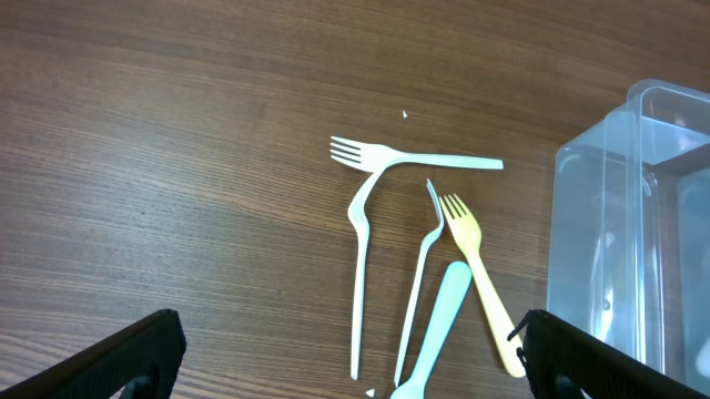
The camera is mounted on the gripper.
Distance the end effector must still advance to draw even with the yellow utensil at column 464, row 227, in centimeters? 20.2 cm
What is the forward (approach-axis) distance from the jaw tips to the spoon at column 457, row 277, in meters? 0.175 m
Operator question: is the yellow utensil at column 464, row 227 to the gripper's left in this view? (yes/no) No
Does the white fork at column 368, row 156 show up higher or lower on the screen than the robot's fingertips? Higher
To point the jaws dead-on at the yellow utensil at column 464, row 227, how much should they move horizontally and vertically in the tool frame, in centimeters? 9.5 cm to the right, then 8.8 cm down
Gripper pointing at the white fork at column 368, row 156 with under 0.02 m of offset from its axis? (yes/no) No
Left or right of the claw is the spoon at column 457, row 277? Right
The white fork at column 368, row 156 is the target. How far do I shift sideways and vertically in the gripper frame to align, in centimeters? 1.1 cm to the right, then 3.6 cm down
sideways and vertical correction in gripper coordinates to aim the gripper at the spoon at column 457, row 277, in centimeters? 8.6 cm to the right, then 12.1 cm down
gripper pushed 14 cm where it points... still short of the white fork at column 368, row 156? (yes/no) Yes
